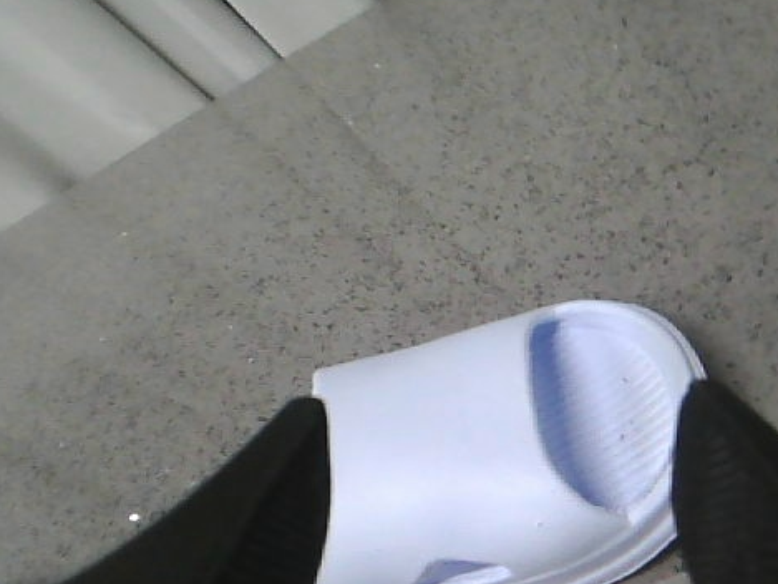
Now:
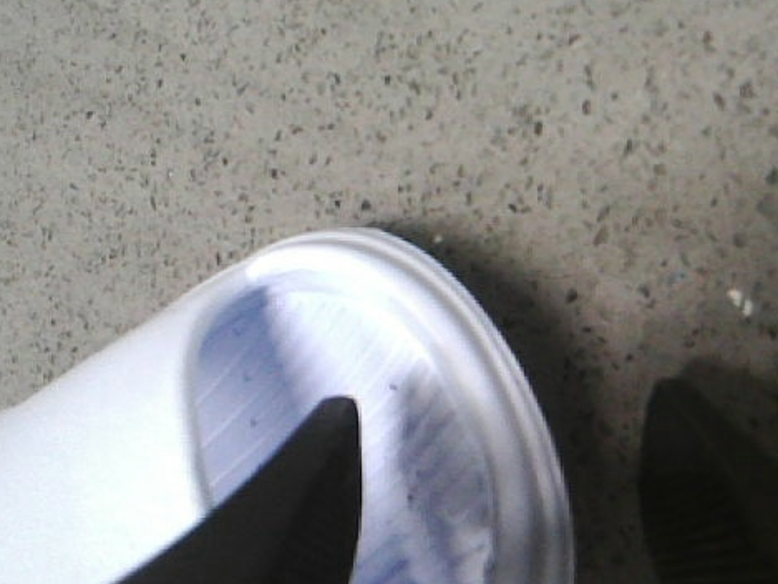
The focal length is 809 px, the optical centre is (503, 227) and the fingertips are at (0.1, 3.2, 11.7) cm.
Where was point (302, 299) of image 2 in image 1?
[579, 333]
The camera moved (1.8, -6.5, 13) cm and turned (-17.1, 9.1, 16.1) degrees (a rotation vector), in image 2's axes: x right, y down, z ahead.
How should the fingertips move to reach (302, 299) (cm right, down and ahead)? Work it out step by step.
Match in image 1: (579, 333)
Lens distortion: small
With the camera's turn undone = (579, 333) rotated by (17.1, -9.1, -16.1) degrees = (443, 85)
Disparity in y = 85 - 299 = -214 px
Pixels from centre = 85 - 227 = -142 px
Depth = (focal length * move down - pixels from centre * move ahead) / disparity = (809 * (-6.5) - (-142) * 13) / (-214) = (-5258.5 - (-1846)) / (-214) = -3412.5 / (-214) = 15.9 cm
Right of the camera = (x - centre x) * depth / focal length = (302 - 503) * 15.9 / 809 = -4.0 cm
Down from the camera = (y - centre y) * depth / focal length = (299 - 227) * 15.9 / 809 = 1.4 cm
From the fingertips = (right, down, depth) - fingertips = (-4.0, 1.4, 15.9) - (0.1, 3.2, 11.7) = (-4.1, -1.8, 4.2) cm
Would the fingertips close on that exact spot? no
